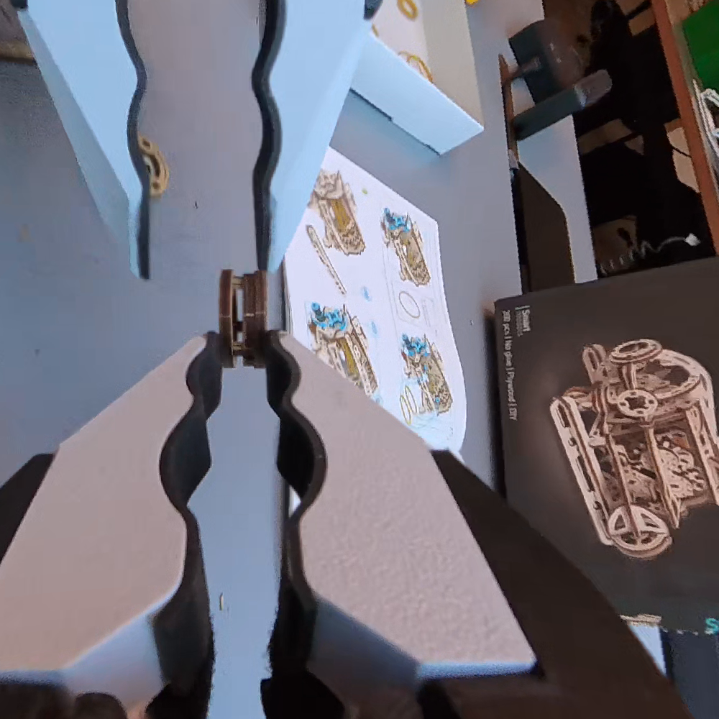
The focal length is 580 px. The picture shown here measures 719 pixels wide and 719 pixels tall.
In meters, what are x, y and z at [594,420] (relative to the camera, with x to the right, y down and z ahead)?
(0.128, 0.037, 0.361)

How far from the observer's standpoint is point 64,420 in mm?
168

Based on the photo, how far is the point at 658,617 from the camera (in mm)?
312

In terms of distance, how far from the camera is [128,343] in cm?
19.4

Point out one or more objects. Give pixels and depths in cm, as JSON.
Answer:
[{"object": "green box", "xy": [712, 36], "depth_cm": 216.4}, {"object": "white tray", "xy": [421, 88], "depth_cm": 36.8}]

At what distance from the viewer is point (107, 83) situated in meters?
0.122

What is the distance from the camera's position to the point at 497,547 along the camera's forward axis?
0.268 ft

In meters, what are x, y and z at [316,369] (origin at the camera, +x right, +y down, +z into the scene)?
(-0.010, 0.002, 0.118)

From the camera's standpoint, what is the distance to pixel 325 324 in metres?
0.275

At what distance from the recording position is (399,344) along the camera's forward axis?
32.1cm

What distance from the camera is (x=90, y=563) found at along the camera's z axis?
6.9cm
